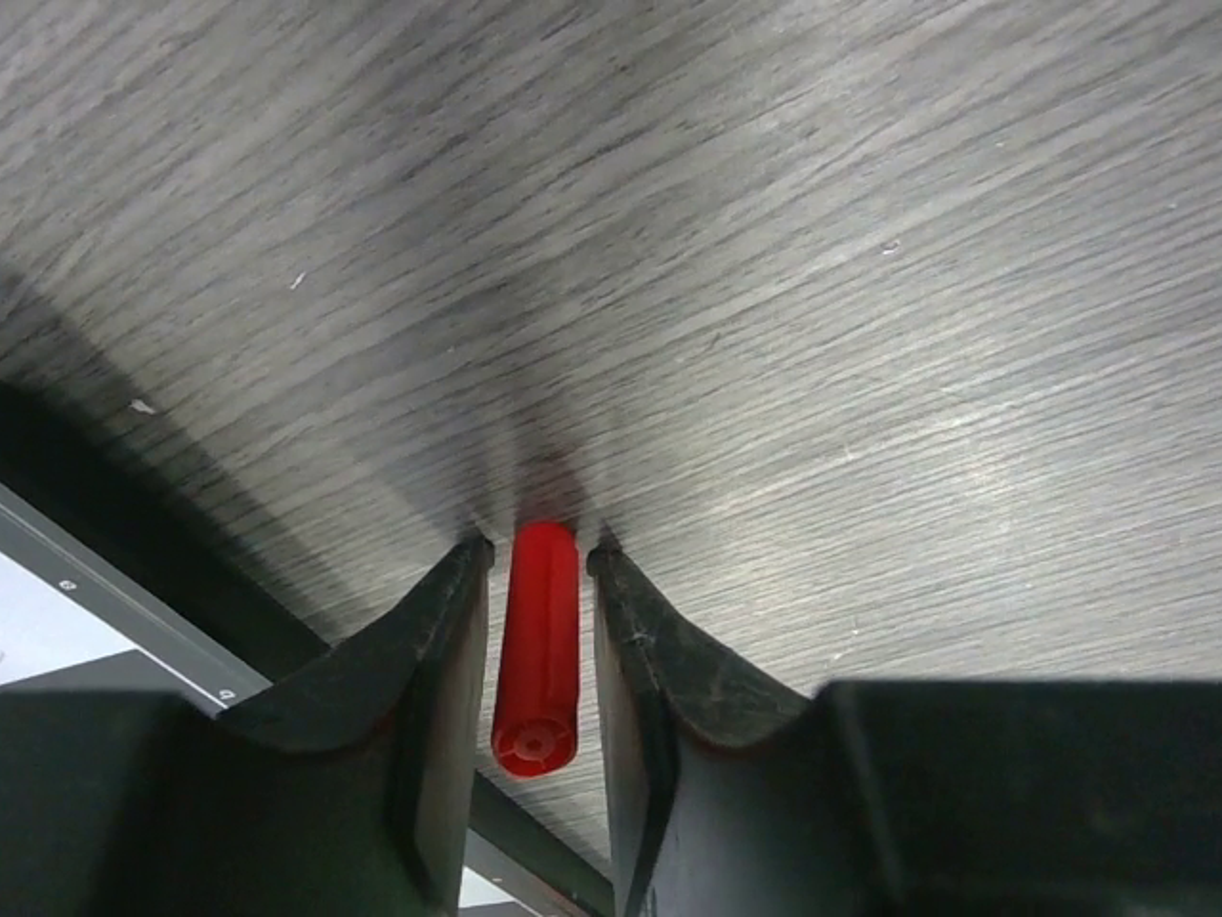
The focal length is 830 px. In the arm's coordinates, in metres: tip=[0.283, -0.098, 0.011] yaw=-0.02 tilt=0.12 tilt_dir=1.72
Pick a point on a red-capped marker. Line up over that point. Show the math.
Red-capped marker: pixel (537, 688)
Going straight down, the gripper lands at: (537, 562)
Gap right in the image ~ 0.002 m
Gap up in the image ~ 0.013 m (as if seen from straight overhead; perspective puts the point's pixel below the landing spot)
Image right, in the arm's axes = (cos(yaw), sin(yaw)) = (cos(-0.02), sin(-0.02)) = (1.000, -0.020)
Image up, in the arm's axes = (-sin(yaw), cos(yaw)) = (0.020, 1.000)
Move = gap right * image right + gap up * image up = 0.002 * (1.000, -0.020) + 0.013 * (0.020, 1.000) = (0.002, 0.013) m
Target = tip + move = (0.283, -0.098) + (0.002, 0.013) = (0.285, -0.085) m
Distance to move = sqrt(0.002**2 + 0.013**2) = 0.013 m
Lined up already (within 0.02 m)? 0.013 < 0.02, so yes
